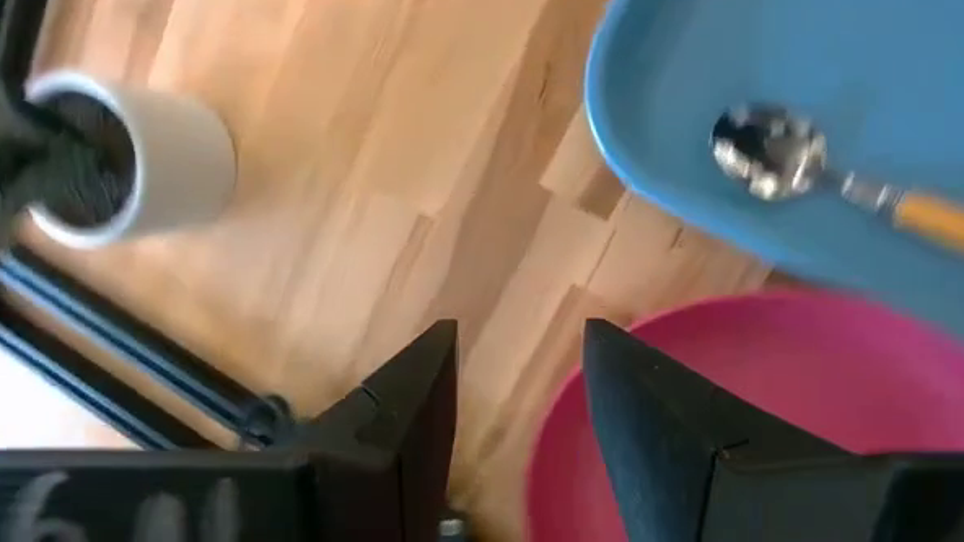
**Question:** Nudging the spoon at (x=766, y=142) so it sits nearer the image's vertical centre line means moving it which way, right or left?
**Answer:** left

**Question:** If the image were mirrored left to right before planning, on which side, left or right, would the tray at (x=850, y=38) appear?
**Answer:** left

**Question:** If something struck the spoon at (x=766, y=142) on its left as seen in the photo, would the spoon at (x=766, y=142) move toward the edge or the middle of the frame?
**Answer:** the edge

